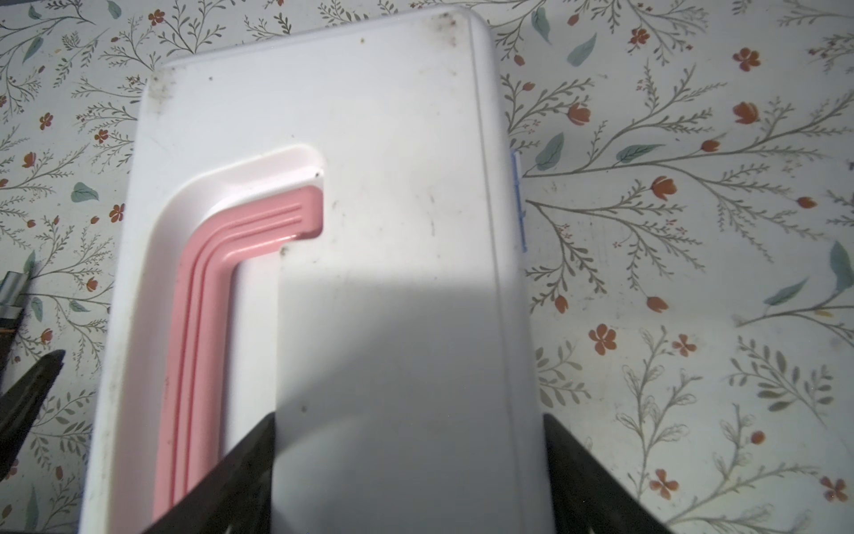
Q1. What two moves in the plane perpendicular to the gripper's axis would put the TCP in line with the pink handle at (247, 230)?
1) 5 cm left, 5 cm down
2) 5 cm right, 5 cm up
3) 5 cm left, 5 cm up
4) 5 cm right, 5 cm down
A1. 3) 5 cm left, 5 cm up

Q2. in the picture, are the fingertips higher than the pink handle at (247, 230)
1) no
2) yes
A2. 1) no

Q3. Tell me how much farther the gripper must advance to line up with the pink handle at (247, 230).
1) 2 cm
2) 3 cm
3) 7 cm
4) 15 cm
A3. 2) 3 cm

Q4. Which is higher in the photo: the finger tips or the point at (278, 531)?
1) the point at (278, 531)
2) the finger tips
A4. 2) the finger tips

